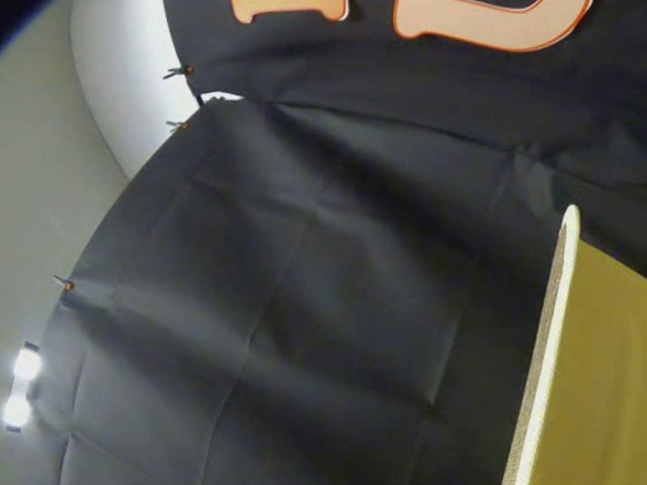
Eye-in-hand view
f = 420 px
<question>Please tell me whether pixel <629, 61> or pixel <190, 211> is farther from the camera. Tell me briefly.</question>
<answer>Checking pixel <629, 61> against pixel <190, 211>, the farther from the camera turns out to be pixel <190, 211>.</answer>
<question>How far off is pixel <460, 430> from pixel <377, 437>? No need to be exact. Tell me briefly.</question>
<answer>Between pixel <377, 437> and pixel <460, 430>, the distance is 15cm.</answer>
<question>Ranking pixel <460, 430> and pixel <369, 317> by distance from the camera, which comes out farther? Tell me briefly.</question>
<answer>Comparing how far pixel <460, 430> and pixel <369, 317> are from the camera, the farther is pixel <369, 317>.</answer>
